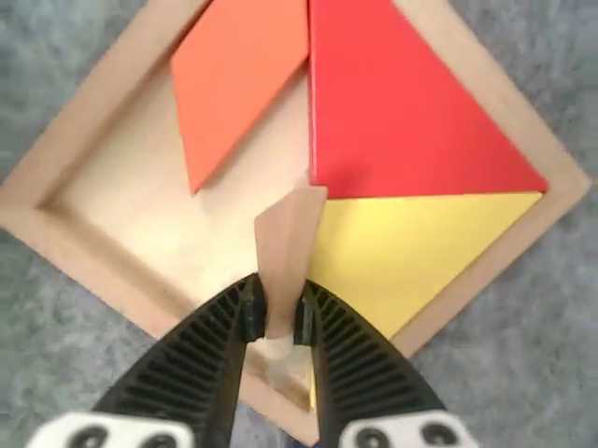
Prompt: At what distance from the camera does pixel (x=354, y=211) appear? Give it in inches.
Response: 4.9 inches

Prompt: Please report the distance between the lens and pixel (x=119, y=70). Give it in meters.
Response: 0.113 meters

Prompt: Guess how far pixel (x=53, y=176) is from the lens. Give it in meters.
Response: 0.119 meters

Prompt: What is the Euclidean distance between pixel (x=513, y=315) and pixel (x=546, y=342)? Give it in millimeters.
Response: 17 millimeters

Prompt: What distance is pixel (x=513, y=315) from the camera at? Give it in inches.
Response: 5.7 inches

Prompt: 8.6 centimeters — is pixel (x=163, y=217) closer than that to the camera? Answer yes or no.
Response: No

